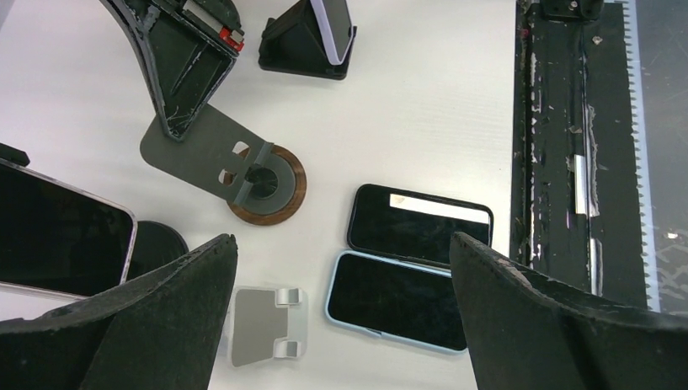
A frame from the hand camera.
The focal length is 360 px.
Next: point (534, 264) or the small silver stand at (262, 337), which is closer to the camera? The closer one is the small silver stand at (262, 337).
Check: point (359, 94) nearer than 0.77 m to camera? Yep.
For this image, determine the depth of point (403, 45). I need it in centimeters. Roughly 46.6 cm.
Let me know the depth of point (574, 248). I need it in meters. The camera is 0.381 m from point (574, 248).
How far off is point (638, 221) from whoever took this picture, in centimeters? Around 38.3 cm.
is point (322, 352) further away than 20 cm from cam Yep.
